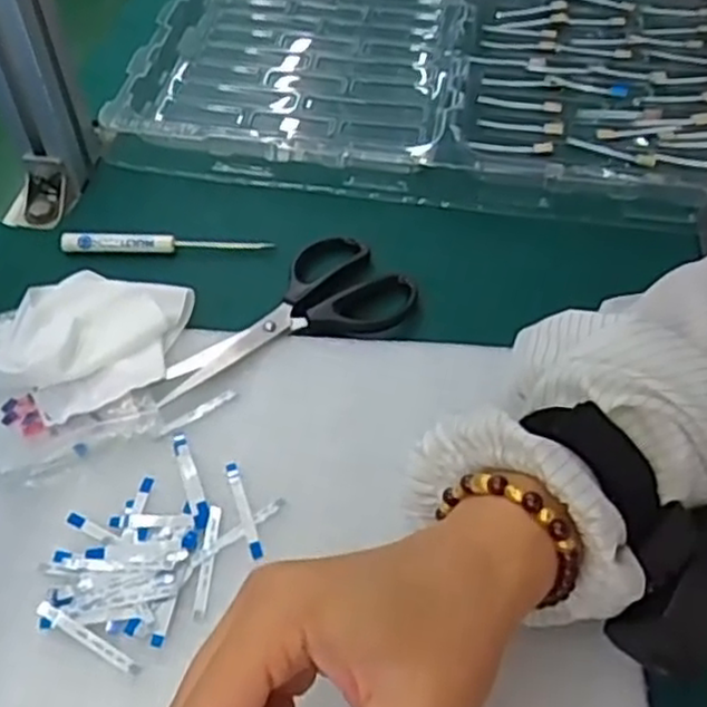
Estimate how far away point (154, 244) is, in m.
0.501
